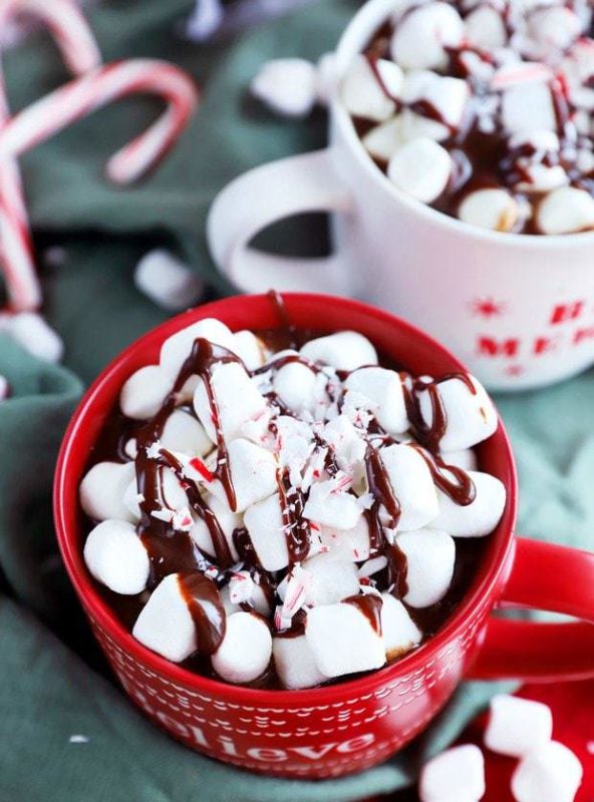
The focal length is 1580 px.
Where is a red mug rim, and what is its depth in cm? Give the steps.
Location: (238, 690)
Edges: (57, 485), (499, 577)
Size in pixels = sqrt((499 - 57)^2 + (577 - 485)^2) = 451 px
Real size ≈ 9.5 cm
Depth = focal length * real size / size in pixels = 1580 * 9.5 / 451 = 33.3 cm
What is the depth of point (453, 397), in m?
0.345
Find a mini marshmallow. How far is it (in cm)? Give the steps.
Location: (410, 485)
Edges: (397, 443), (423, 525)
Size in pixels = sqrt((423 - 397)^2 + (525 - 443)^2) = 86 px
Real size ≈ 1.8 cm
Depth = focal length * real size / size in pixels = 1580 * 1.8 / 86 = 33.1 cm
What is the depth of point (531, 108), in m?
0.400
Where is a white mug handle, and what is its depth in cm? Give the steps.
Location: (271, 208)
Edges: (243, 291), (316, 150)
Size in pixels = sqrt((316 - 243)^2 + (291 - 150)^2) = 159 px
Real size ≈ 4.2 cm
Depth = focal length * real size / size in pixels = 1580 * 4.2 / 159 = 41.7 cm
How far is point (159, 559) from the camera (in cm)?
33.3
